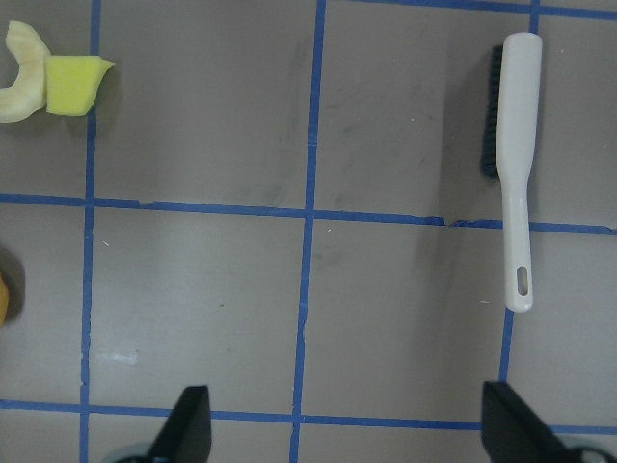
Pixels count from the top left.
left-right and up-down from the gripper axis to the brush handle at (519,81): 0.197 meters to the right and 0.182 meters up
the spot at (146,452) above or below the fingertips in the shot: below
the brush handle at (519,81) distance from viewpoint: 0.447 meters
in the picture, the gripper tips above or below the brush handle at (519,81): below
